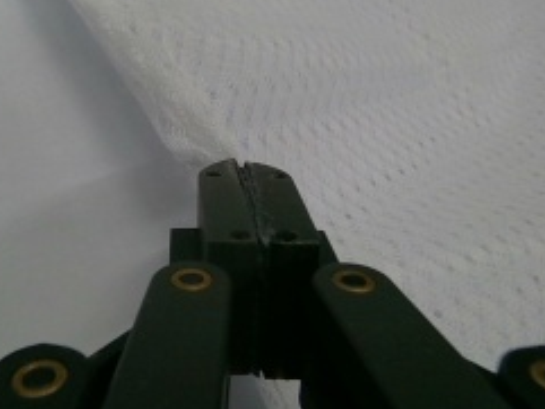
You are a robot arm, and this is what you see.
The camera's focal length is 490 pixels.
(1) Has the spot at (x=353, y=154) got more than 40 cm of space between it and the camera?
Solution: no
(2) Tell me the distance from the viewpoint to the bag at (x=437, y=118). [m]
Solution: The estimated depth of the bag at (x=437, y=118) from the camera is 0.195 m.
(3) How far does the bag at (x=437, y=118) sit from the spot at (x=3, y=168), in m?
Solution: The bag at (x=437, y=118) lies at a distance from the spot at (x=3, y=168) of about 0.153 m.
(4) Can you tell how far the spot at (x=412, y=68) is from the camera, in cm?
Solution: The estimated depth of the spot at (x=412, y=68) from the camera is 20.1 cm.
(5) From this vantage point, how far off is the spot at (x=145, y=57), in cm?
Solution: The distance from the camera to the spot at (x=145, y=57) is 13.9 cm.
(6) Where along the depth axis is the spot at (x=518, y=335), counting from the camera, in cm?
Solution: The spot at (x=518, y=335) sits 16.0 cm from the camera.
